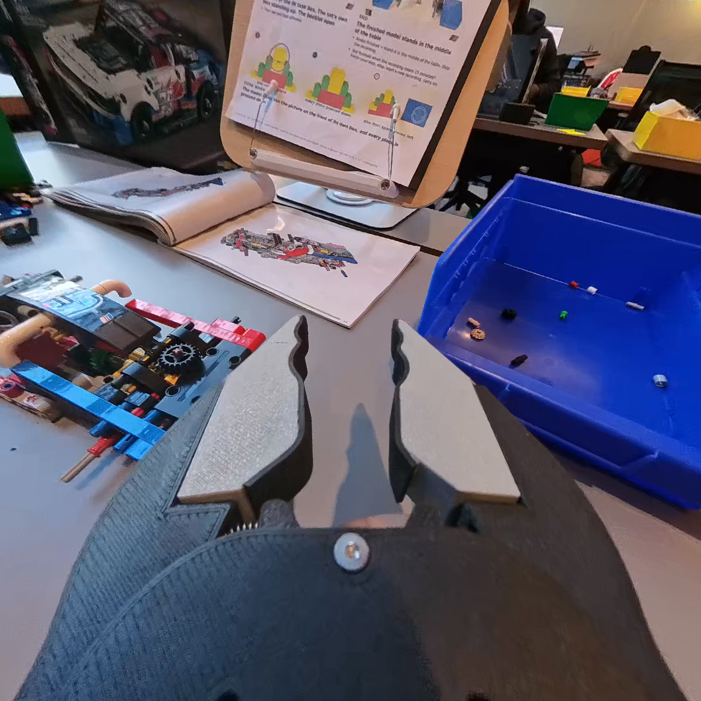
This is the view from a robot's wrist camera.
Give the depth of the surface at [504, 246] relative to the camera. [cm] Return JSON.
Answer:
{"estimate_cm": 38.8}
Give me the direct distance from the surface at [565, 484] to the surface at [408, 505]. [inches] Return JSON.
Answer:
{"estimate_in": 4.9}
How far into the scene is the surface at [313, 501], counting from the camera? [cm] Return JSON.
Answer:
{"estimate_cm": 17.0}
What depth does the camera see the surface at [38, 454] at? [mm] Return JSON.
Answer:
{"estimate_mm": 174}
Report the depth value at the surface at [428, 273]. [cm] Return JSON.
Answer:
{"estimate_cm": 36.8}
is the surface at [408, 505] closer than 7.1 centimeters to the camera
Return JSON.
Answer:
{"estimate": false}
